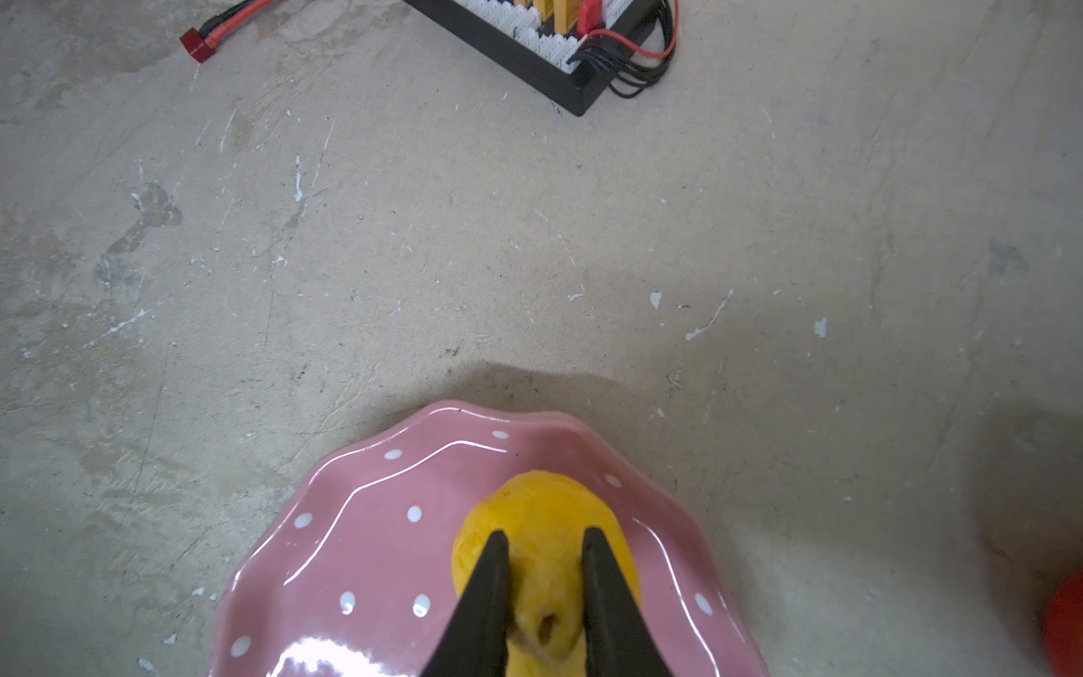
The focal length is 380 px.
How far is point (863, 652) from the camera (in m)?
0.141
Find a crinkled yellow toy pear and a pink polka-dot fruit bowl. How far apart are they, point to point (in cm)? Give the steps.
Crinkled yellow toy pear: at (543, 509), depth ≈ 11.0 cm
Pink polka-dot fruit bowl: at (340, 600), depth ≈ 15.1 cm
Gap in the image plane ≈ 9.6 cm
Depth gap = 15.1 - 11.0 = 4.1 cm
Total distance = √(gap in the image plane² + depth gap²) = √(9.6² + 4.1²) = 10.4 cm
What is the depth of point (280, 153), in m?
0.209
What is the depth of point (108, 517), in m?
0.176
